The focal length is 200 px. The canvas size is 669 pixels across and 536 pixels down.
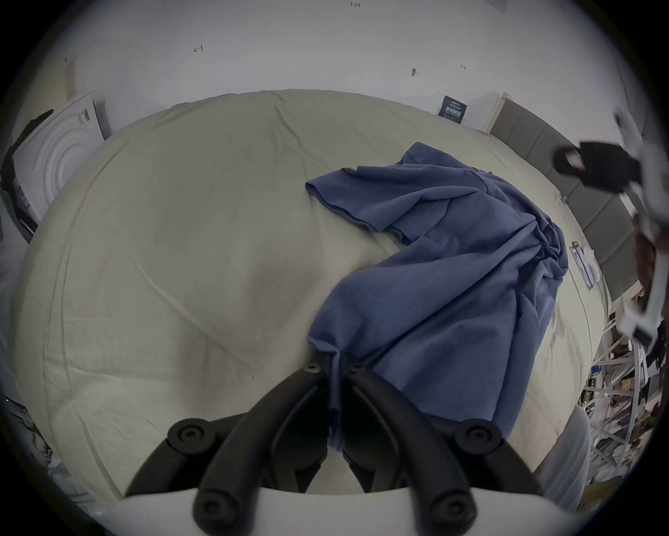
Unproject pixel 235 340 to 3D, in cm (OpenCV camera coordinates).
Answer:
(-5.5, 4.0, 9.7)

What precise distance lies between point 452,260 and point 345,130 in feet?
0.86

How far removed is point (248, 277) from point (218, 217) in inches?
2.62

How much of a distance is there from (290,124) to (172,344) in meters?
0.33

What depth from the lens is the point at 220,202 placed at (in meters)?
0.15

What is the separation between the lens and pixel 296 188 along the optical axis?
169mm

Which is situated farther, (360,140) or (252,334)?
(360,140)

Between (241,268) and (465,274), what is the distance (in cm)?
15.7

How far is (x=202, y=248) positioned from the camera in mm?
123

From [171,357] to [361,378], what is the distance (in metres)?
0.11

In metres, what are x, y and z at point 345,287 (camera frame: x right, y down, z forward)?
(0.007, 0.011, 0.122)

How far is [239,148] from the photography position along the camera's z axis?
0.20m

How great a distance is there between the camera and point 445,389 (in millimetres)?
93

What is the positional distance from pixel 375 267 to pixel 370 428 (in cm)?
9.7

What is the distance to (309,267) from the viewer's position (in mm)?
131

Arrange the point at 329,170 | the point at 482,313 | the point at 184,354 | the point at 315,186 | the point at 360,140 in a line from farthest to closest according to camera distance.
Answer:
1. the point at 360,140
2. the point at 329,170
3. the point at 315,186
4. the point at 482,313
5. the point at 184,354

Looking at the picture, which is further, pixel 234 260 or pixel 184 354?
pixel 234 260

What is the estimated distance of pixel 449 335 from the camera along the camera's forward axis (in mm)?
109

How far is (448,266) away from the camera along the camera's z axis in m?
0.13

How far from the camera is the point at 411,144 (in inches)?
11.19

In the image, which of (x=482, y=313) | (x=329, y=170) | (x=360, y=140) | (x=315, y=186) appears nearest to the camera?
(x=482, y=313)

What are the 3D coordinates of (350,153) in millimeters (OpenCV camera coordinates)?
(19, -146, 223)

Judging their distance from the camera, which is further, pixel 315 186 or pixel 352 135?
pixel 352 135
